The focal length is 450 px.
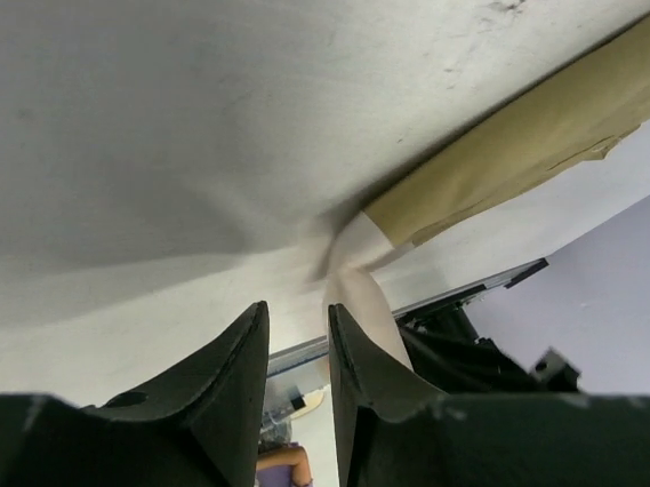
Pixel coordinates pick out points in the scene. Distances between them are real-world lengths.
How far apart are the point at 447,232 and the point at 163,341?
178 mm

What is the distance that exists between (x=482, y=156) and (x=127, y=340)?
0.15 meters

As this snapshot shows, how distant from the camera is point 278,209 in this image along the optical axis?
0.14m

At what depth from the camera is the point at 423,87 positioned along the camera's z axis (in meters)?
0.12

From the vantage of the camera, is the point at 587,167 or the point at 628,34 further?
the point at 587,167

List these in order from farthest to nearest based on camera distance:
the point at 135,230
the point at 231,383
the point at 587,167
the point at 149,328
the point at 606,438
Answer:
the point at 587,167 > the point at 149,328 > the point at 135,230 > the point at 231,383 > the point at 606,438

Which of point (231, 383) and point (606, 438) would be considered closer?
point (606, 438)

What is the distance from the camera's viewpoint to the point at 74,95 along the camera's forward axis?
70 millimetres

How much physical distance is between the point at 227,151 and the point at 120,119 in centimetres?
2.7

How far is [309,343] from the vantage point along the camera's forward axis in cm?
40.4

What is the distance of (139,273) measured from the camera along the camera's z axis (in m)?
0.13

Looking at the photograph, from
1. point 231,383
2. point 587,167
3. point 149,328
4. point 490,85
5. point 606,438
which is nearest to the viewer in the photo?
point 606,438

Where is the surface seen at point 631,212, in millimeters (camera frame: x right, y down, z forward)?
(499, -51, 737)

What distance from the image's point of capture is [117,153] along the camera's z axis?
0.09 metres

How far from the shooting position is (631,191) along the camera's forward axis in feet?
1.73

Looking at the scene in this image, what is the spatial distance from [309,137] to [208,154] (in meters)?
0.03

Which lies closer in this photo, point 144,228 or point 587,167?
point 144,228

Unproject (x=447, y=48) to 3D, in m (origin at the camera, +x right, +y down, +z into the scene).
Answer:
(0.029, -0.046, 0.108)

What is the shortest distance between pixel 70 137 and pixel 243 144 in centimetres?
3.7

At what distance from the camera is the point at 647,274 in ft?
2.39

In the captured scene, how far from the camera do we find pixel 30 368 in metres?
0.16

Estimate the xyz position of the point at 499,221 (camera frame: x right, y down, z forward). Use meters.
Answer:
(0.126, -0.016, 0.328)

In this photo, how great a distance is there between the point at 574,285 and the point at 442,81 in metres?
0.81
